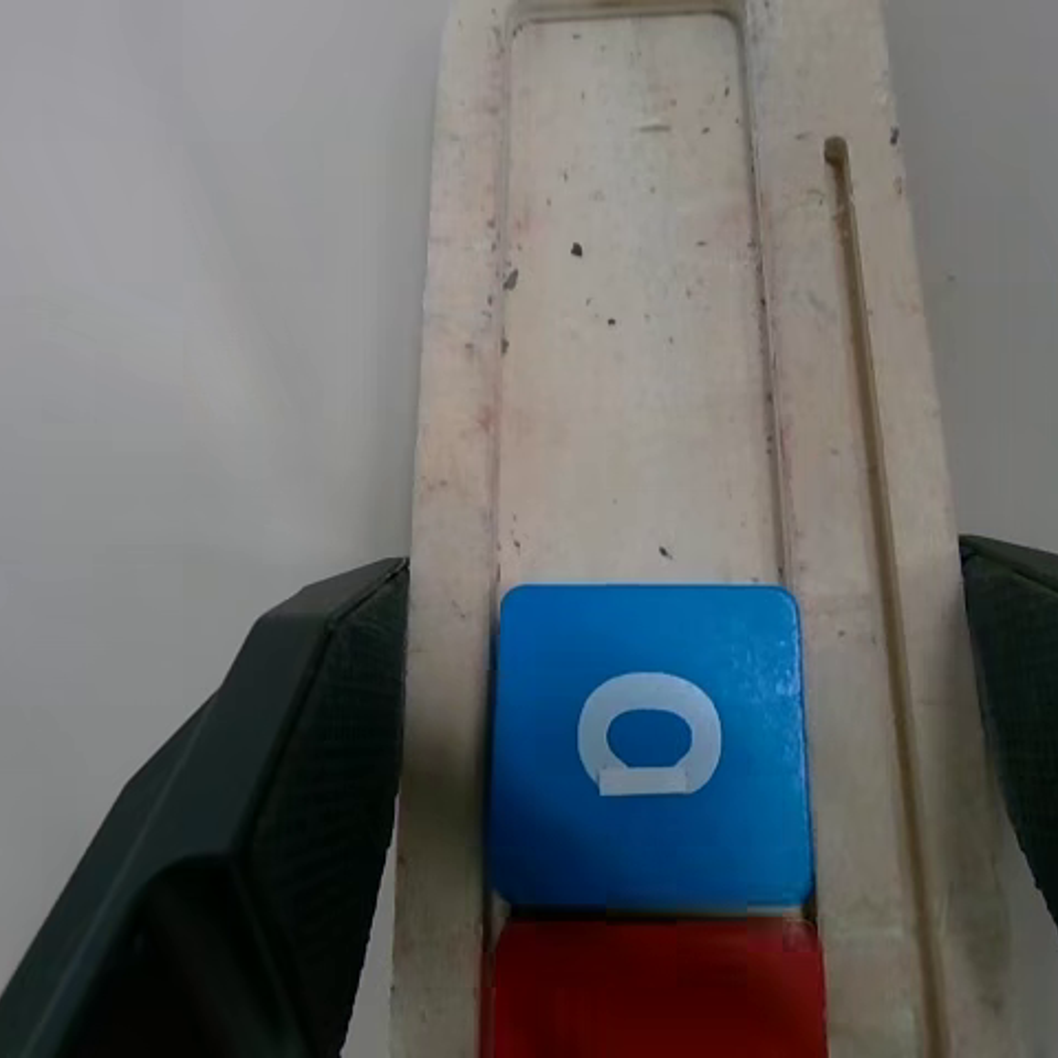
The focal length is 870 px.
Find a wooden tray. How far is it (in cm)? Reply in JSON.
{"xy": [677, 384], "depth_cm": 10.6}
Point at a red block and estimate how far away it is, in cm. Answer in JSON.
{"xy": [585, 990], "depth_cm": 8.0}
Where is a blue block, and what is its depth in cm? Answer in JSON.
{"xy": [646, 787], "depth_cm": 8.5}
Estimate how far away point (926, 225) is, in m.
0.106
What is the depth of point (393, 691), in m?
0.088
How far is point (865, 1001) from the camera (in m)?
0.084
